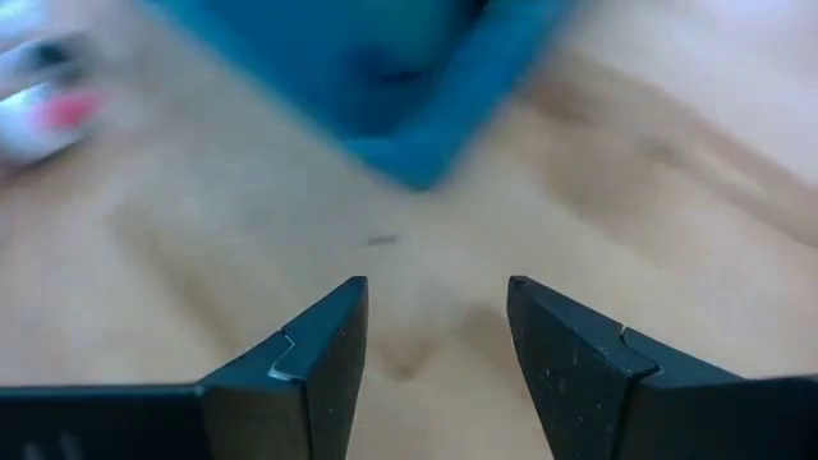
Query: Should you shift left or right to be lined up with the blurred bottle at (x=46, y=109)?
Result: left
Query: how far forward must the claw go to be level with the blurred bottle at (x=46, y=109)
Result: 103 millimetres
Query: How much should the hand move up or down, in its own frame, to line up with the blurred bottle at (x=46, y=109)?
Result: 41 millimetres up
